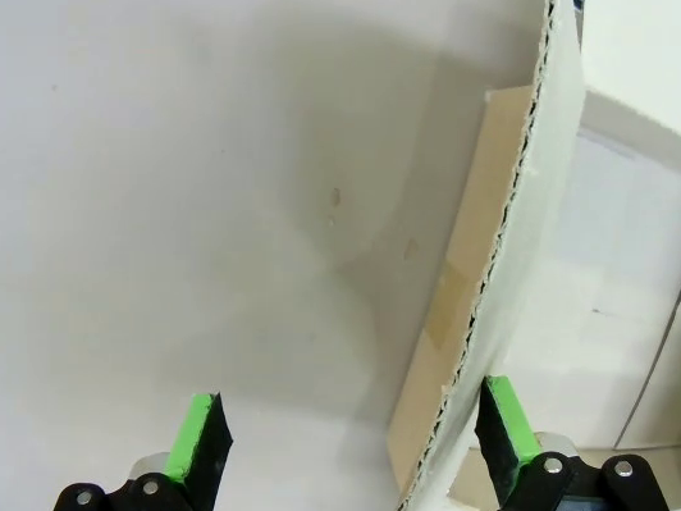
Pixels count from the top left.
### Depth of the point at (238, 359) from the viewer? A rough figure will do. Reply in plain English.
Along the camera's viewing axis, the point at (238, 359) is 30 centimeters out.

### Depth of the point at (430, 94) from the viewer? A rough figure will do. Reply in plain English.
Along the camera's viewing axis, the point at (430, 94) is 26 centimeters out.

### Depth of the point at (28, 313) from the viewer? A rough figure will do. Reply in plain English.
Along the camera's viewing axis, the point at (28, 313) is 28 centimeters out.

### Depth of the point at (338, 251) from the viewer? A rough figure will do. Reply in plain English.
Along the camera's viewing axis, the point at (338, 251) is 29 centimeters out.

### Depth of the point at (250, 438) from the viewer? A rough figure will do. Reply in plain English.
Along the camera's viewing axis, the point at (250, 438) is 32 centimeters out.

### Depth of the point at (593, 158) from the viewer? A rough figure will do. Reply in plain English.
Along the camera's viewing axis, the point at (593, 158) is 28 centimeters out.

